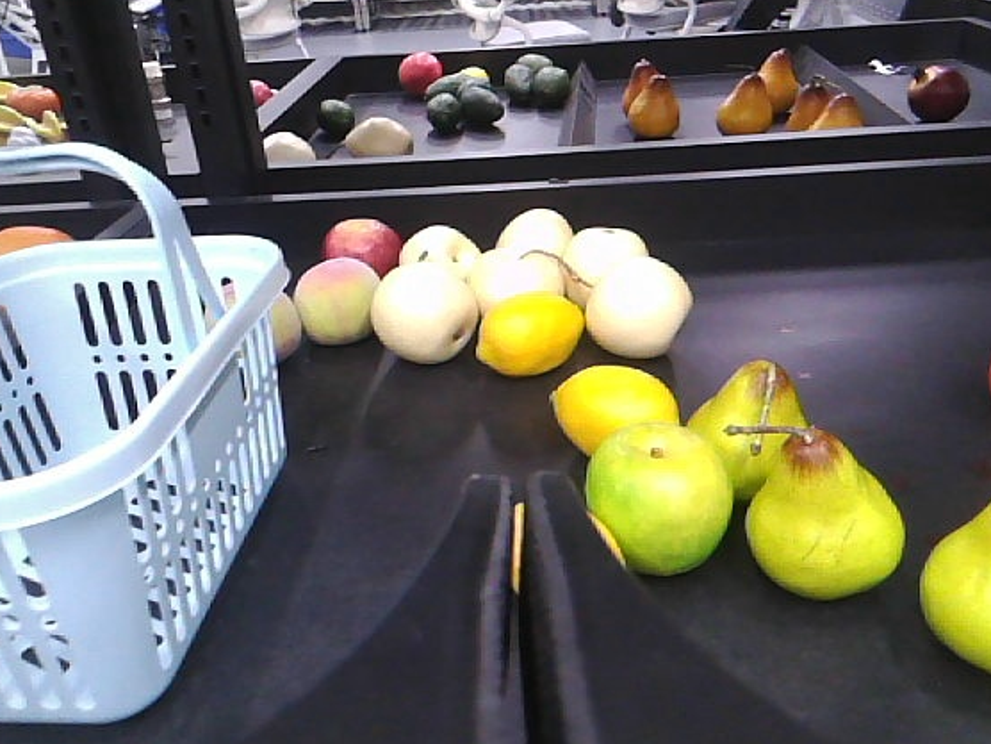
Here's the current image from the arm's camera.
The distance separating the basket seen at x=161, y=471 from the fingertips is 33.1cm.
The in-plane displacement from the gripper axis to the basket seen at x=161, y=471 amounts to 15.6cm to the left and 14.0cm down.
